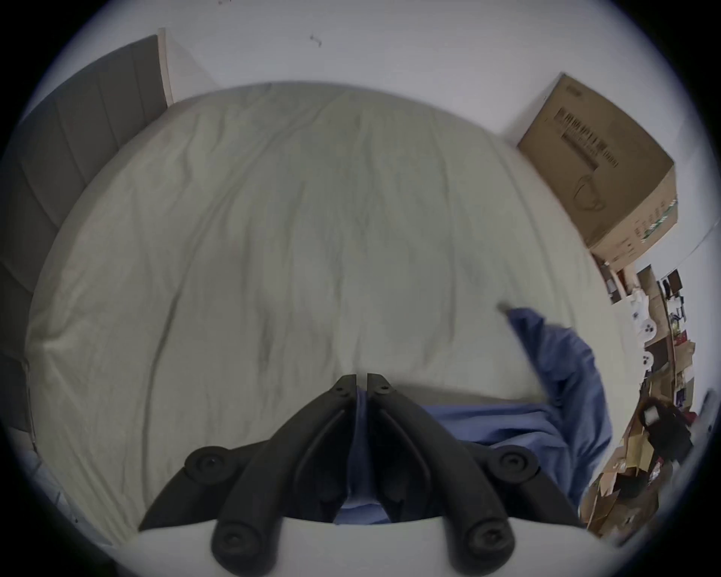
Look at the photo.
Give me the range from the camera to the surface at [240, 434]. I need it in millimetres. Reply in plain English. Relative to the camera, the surface at [240, 434] sits at a depth of 114 millimetres.
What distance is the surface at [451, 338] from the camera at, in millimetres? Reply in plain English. Looking through the camera, the surface at [451, 338] is about 180 millimetres away.
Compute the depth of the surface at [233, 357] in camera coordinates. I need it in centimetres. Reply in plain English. The estimated depth of the surface at [233, 357] from the camera is 13.7 centimetres.
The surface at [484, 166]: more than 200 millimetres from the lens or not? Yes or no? Yes
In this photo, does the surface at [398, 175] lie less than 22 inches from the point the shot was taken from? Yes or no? Yes
